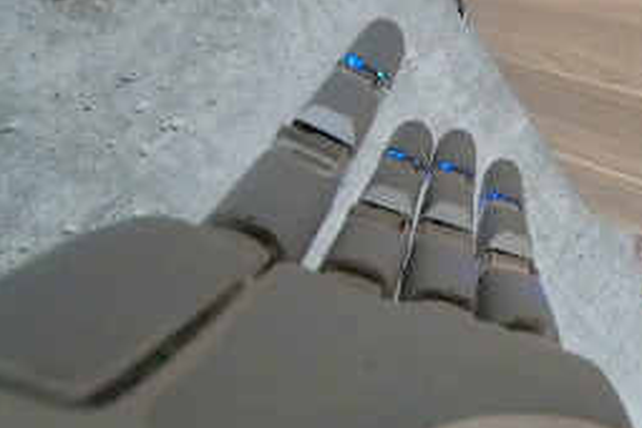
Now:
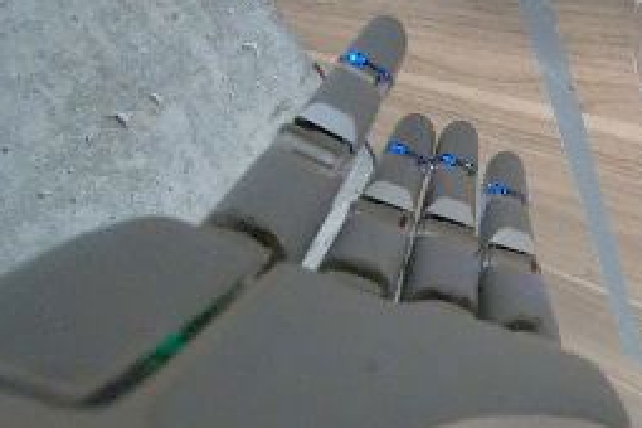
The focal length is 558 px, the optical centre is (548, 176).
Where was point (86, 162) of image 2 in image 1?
[225, 10]
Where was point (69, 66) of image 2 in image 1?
out of view
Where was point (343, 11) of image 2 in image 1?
out of view
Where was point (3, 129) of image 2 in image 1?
out of view
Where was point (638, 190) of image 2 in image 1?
out of view
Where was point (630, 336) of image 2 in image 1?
out of view
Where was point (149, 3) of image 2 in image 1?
out of view
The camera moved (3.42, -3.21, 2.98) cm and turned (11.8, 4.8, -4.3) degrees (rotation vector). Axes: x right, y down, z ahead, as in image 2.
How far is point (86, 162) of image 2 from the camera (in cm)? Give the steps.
In image 1: (225, 10)
Lens distortion: small, but non-square pixels can throw off triangulation
Depth ≈ 31.1 cm
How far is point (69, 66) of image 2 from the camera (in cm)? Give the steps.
In image 1: out of view, so can't triangulate
Depth ≈ 29.5 cm
